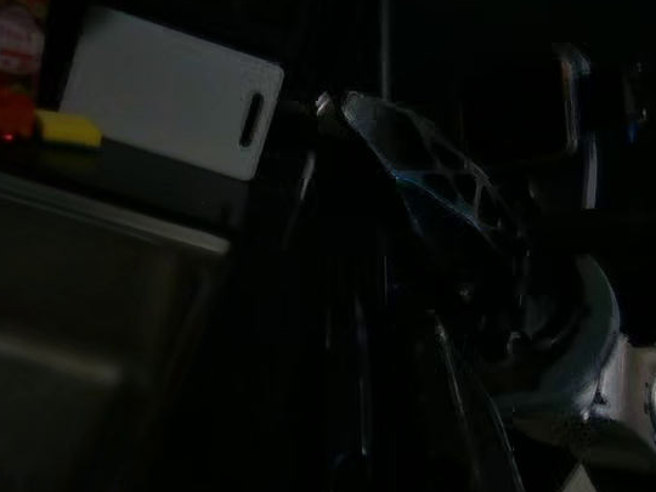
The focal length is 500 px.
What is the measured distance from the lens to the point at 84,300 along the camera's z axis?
0.56 meters

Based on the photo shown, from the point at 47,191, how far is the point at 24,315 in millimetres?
147

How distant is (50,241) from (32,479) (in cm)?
23.9

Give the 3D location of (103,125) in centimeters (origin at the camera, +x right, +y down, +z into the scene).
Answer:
(-33.3, -17.9, 71.4)

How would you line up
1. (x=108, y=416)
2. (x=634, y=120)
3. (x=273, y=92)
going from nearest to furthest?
(x=634, y=120), (x=108, y=416), (x=273, y=92)

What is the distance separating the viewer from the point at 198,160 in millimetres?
740

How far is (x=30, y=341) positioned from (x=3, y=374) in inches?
1.73

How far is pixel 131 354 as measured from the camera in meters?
0.57

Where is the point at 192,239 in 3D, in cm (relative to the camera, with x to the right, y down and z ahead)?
(-15.5, -0.8, 55.6)

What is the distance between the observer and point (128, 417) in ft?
1.76

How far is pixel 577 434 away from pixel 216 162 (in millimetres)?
639

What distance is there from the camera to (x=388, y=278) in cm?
8.5

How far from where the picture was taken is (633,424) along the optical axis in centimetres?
20.4

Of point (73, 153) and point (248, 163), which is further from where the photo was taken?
point (248, 163)

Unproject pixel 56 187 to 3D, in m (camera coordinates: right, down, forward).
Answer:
(-0.304, -0.066, 0.540)

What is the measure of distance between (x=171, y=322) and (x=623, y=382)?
469 mm

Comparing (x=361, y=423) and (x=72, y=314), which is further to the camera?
(x=72, y=314)

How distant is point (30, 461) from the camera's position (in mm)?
463

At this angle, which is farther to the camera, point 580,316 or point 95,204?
point 95,204

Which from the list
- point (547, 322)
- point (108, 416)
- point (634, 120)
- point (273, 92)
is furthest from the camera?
point (273, 92)

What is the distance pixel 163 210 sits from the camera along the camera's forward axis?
1.848 feet

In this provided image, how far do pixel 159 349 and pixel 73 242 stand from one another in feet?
0.51

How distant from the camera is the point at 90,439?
1.650 ft
